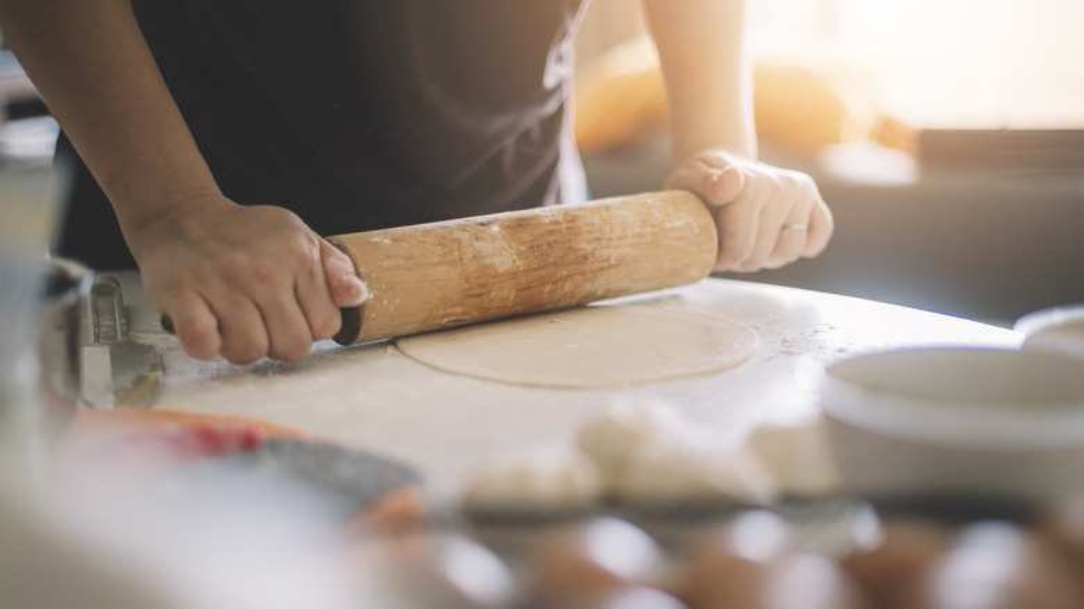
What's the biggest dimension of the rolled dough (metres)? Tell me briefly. 0.209 metres end to end.
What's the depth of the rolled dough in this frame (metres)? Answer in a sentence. It's about 0.708 metres away.
